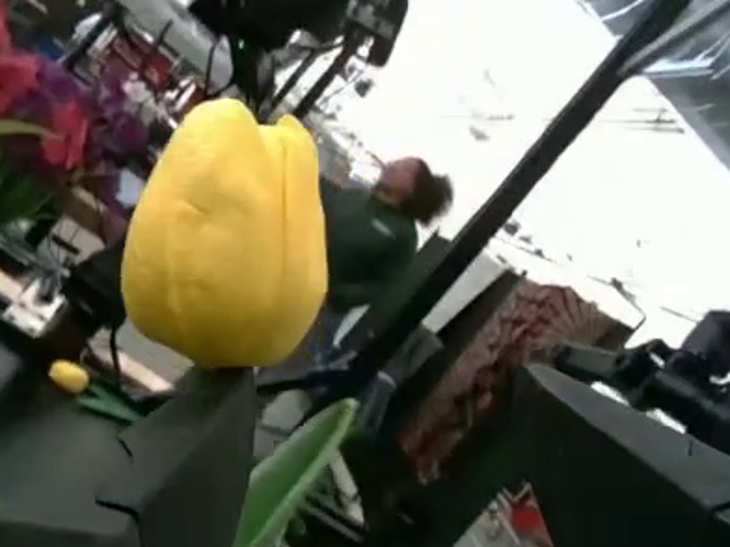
Operator: How far is point (395, 546) from where the picture was taken? Roughly is fine. Spell it out.
Robot: Ninety-eight centimetres.
Operator: How far is point (561, 15) from where the picture was taken? Roughly is fine. Spell it out.
Robot: Three hundred fifty-two centimetres.
Operator: How far is point (215, 214) from where the picture was taken? Roughly is fine. Spell it out.
Robot: Ten centimetres.
